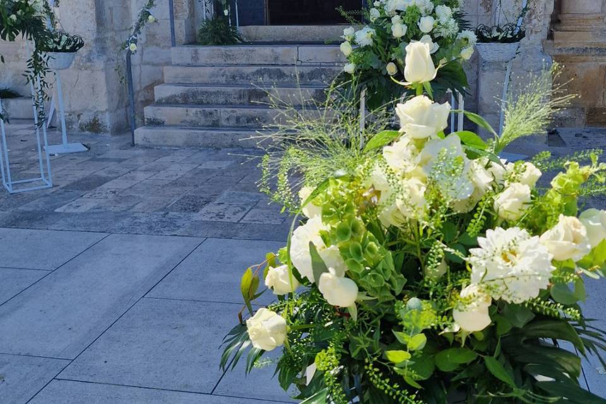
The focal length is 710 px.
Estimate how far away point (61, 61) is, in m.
7.55
